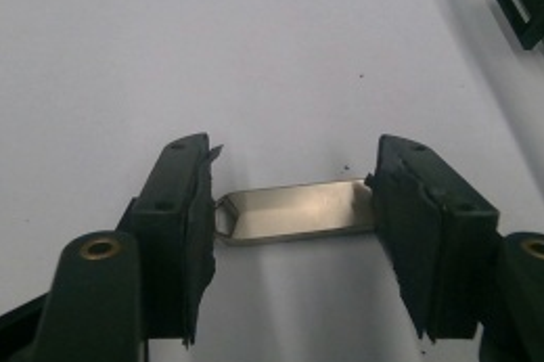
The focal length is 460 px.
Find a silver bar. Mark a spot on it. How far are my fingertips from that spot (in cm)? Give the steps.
Where the fingertips would meet: pixel (290, 169), depth ≈ 11.2 cm
Silver bar: pixel (275, 214), depth ≈ 9.3 cm
Forward = object depth - fingertip depth = 9.3 - 11.2 = -1.9 cm
Right of the fingertips ≈ -0.5 cm
Down from the fingertips ≈ 0.8 cm
Total distance = √(forward² + right² + down²) = √((-1.9)² + (-0.5)² + 0.8²) = 2.1 cm
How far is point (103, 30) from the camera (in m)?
0.138
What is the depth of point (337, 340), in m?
0.096
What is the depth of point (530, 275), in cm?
5.7
